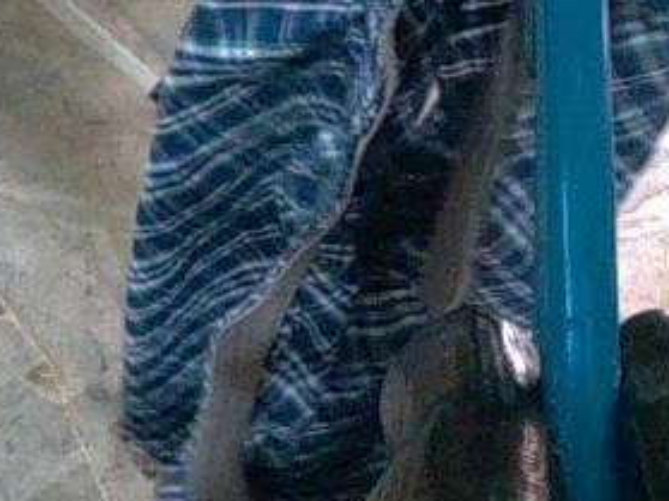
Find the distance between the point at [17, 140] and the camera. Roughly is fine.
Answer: 106cm
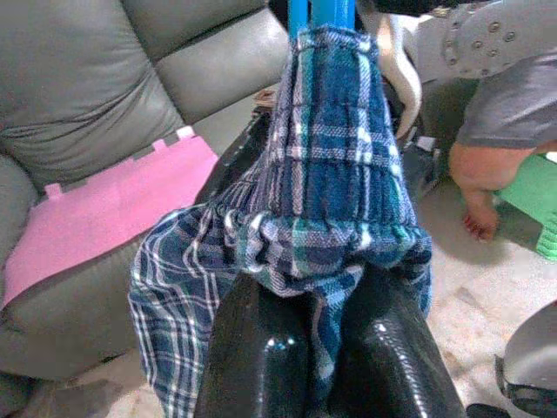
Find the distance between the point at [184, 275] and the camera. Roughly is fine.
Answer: 12cm
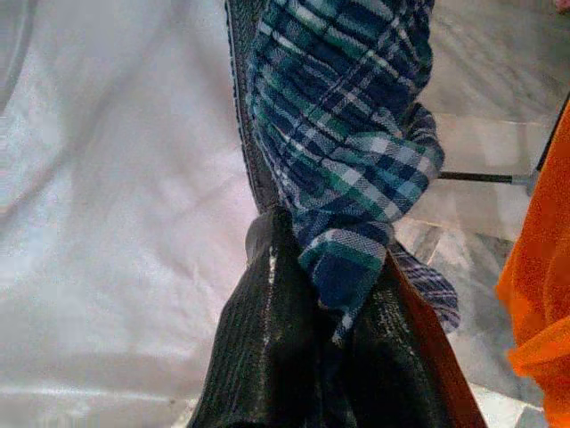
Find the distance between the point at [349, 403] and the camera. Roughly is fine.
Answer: 6cm
